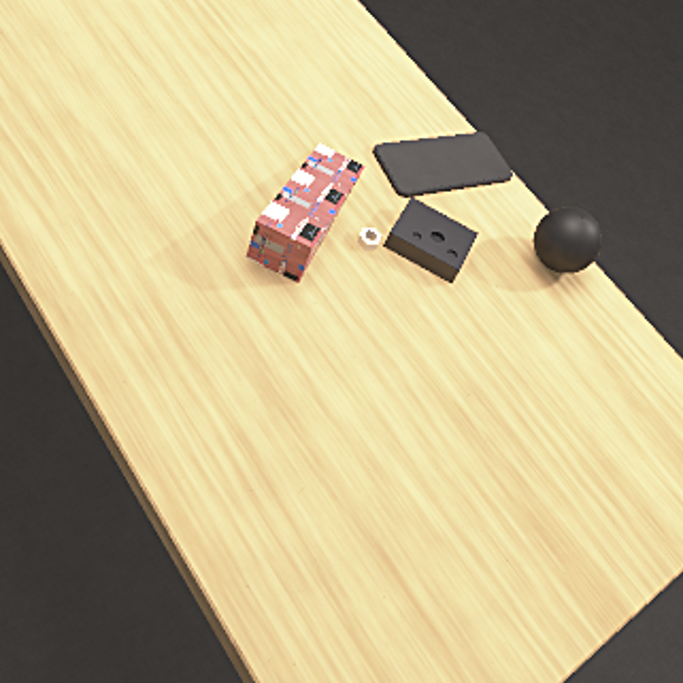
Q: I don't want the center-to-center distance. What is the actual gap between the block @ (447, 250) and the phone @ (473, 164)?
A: 16mm
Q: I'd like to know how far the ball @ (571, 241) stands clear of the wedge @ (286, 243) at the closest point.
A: 183mm
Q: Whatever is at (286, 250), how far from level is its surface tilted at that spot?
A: 89°
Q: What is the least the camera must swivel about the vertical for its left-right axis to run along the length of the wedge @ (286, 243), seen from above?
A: 69°
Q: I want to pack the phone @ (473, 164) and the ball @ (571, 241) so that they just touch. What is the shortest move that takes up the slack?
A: 77mm
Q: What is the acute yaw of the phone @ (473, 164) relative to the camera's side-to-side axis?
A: 25°
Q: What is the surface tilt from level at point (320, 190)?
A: 16°
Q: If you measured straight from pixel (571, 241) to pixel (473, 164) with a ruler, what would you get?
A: 155mm
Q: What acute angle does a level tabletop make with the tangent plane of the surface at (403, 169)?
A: 1°
